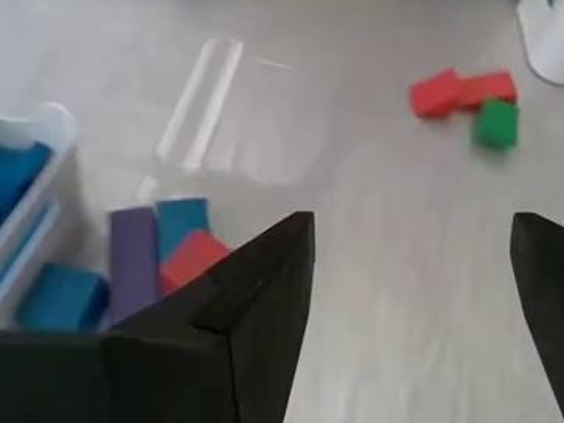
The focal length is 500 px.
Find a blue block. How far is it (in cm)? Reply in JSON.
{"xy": [62, 307], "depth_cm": 24.0}
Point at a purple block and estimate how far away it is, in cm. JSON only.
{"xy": [135, 293], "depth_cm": 26.6}
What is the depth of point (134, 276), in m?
0.271
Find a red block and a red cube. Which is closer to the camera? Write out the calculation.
Red block: pixel (201, 251), depth ≈ 25.6 cm
Red cube: pixel (488, 87), depth ≈ 42.3 cm
Comparison: 25.6 < 42.3
Closer to the camera: red block
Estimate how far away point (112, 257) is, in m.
0.274
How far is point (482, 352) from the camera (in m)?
0.304
